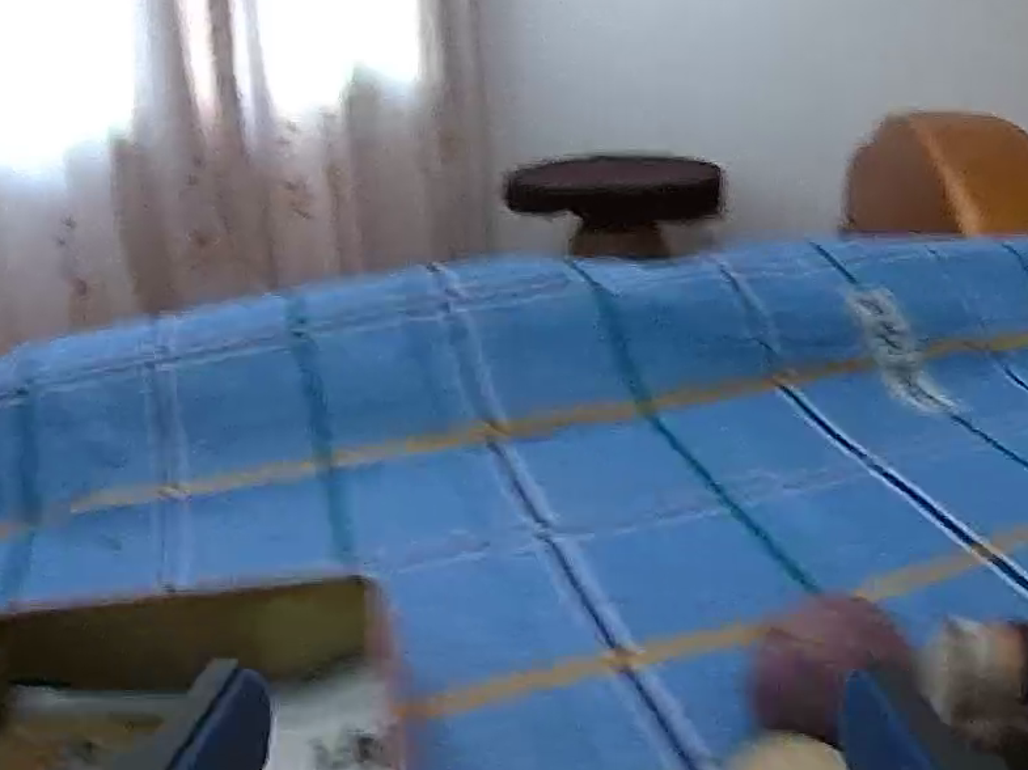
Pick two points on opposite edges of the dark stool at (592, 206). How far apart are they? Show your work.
Physical span ~ 56.2 cm
Edge pixels: (507, 206), (722, 206)
Apparent span = 722 - 507 = 215 px
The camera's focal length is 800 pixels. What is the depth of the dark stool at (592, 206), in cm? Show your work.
Depth = focal length * physical span / apparent span = 800 * 56.2 / 215 = 209.1 cm
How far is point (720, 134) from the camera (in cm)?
231.2
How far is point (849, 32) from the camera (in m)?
2.07
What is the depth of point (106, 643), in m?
0.22
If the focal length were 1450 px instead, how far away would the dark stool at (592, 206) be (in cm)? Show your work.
Depth = focal length * physical span / apparent span = 1450 * 56.2 / 215 = 379.0 cm
